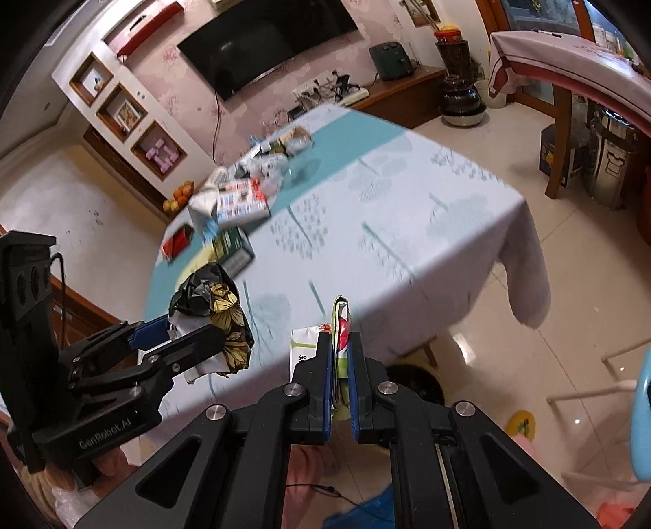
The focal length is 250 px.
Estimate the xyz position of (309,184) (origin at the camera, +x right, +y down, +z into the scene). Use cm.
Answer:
(-4.1, -14.1, 36.9)

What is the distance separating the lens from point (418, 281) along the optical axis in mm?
212

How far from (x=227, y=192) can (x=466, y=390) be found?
2.966ft

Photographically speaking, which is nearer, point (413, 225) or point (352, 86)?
point (413, 225)

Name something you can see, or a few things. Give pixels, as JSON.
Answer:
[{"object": "floor", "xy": [576, 298]}]

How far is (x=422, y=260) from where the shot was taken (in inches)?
8.36

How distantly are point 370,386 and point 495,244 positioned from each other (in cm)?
21.0

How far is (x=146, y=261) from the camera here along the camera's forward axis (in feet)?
6.968

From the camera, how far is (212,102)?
4.147ft

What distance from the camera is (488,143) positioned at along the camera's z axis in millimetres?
1190

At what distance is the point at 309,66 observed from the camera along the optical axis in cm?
132.7

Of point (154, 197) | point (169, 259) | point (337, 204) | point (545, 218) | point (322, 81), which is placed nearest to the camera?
point (337, 204)

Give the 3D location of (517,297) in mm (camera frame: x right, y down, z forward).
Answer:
(256, 30, 286)

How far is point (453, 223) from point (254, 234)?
0.920 feet

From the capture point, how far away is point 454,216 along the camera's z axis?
0.217m

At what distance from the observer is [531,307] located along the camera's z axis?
0.911ft

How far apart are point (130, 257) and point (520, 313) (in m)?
2.868

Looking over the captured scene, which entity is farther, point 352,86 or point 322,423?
point 352,86
